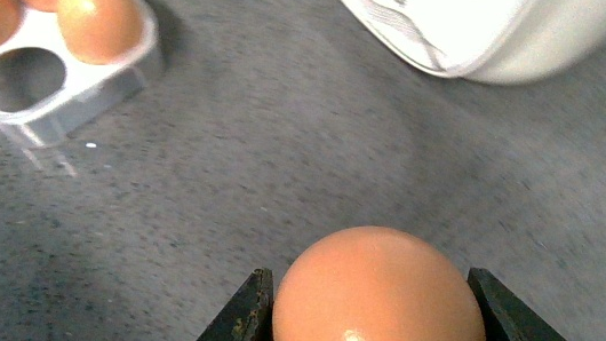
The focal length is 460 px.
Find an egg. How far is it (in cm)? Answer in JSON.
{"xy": [379, 335], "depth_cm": 7.4}
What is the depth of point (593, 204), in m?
0.278
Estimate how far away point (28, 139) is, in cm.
23.9
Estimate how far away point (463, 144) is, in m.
0.284
